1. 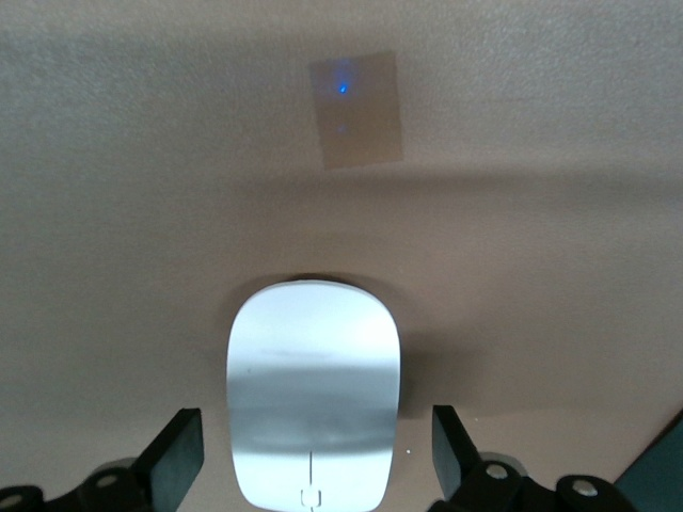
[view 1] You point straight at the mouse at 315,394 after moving 0.0 cm left and 1.6 cm up.
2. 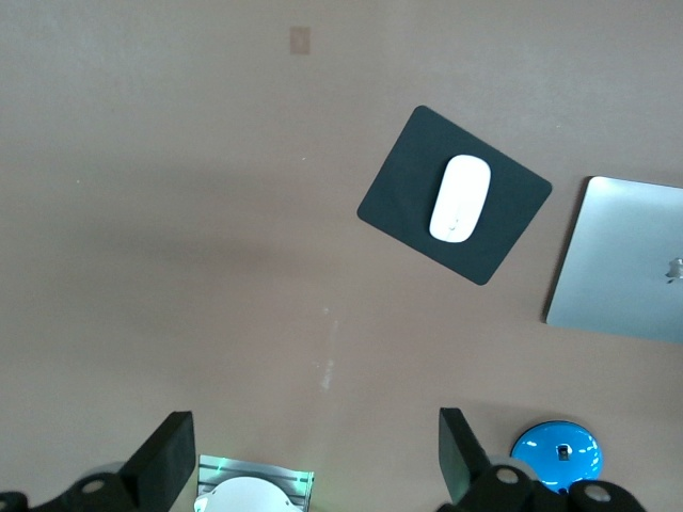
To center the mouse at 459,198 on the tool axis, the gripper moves 15.6 cm right and 10.9 cm up.
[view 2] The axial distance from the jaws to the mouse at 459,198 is 37.6 cm.
